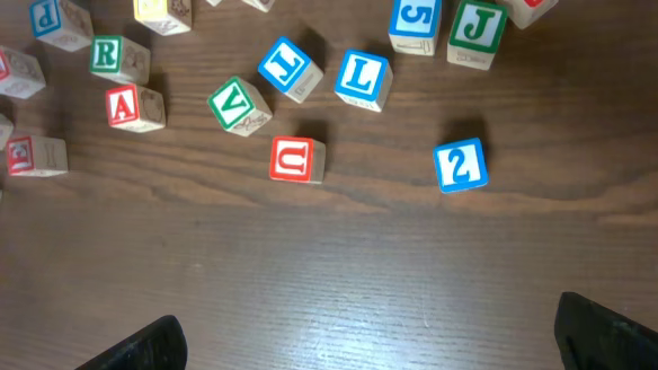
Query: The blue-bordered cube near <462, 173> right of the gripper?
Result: Yes.
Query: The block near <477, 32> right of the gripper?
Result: Yes.
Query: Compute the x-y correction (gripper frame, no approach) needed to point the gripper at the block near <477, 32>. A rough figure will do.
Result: Shift 7 centimetres to the right and 7 centimetres up.
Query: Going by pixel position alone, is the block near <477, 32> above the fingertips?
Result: Yes.
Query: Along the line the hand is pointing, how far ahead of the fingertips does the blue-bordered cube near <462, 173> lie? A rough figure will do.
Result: 14 centimetres in the pointing direction.
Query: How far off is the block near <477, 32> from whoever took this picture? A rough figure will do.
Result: Roughly 23 centimetres.
